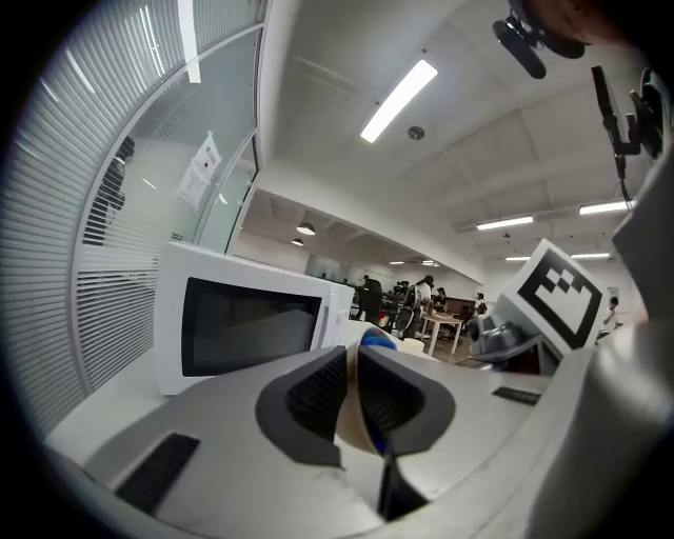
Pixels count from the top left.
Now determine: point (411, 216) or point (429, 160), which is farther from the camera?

point (411, 216)

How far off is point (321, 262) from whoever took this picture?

around 439 cm

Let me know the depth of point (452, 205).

around 333 cm

